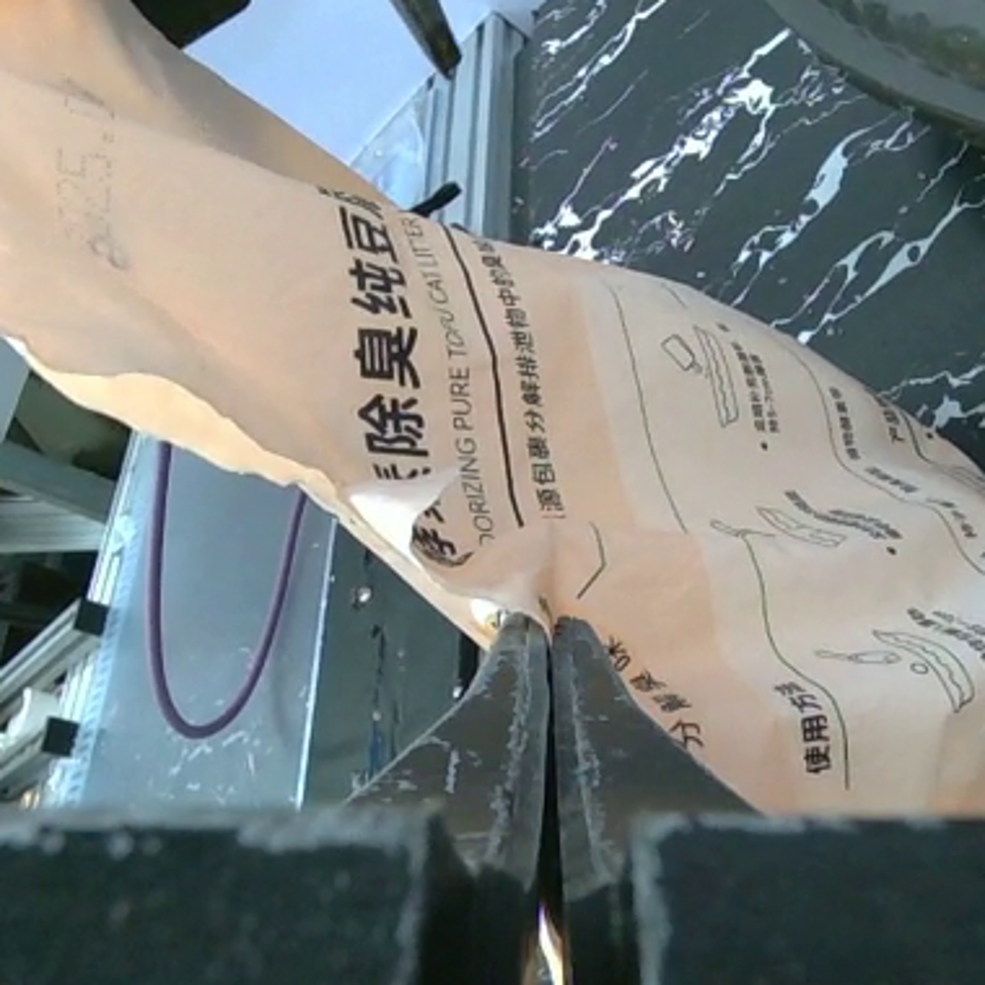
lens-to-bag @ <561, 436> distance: 180 millimetres
